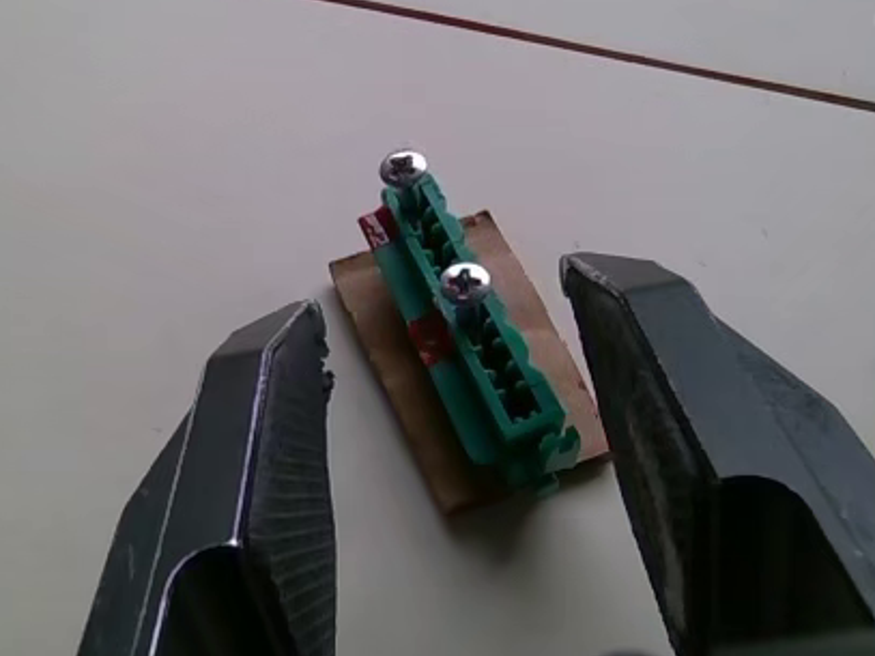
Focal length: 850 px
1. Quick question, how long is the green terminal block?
Approximately 4.4 centimetres.
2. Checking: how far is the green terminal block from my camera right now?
Approximately 9.6 centimetres.
